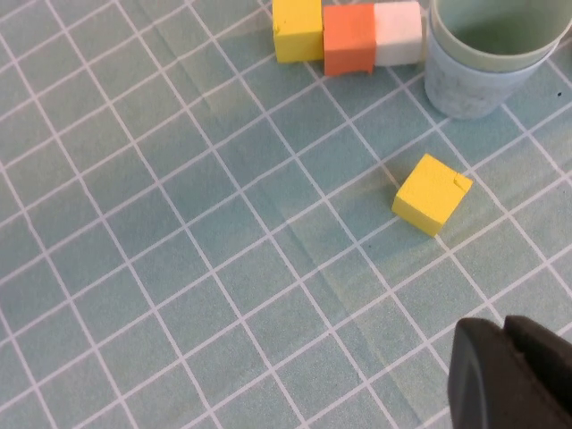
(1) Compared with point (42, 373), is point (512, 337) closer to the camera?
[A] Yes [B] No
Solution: A
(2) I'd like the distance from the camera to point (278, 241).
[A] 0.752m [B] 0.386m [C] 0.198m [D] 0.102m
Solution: B
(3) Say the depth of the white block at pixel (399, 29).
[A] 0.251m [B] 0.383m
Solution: B
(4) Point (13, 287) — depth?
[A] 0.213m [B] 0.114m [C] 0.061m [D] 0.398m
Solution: D
